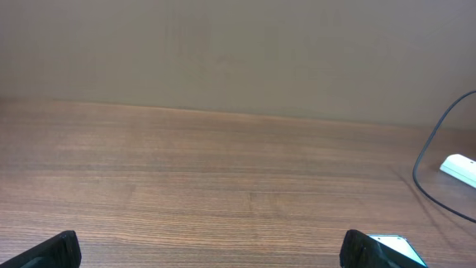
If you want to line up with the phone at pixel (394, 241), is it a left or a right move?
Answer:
right
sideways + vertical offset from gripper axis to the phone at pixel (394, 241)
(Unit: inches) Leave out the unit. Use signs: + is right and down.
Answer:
[9.0, 7.0]
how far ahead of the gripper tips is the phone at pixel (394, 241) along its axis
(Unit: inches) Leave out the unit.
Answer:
7.0
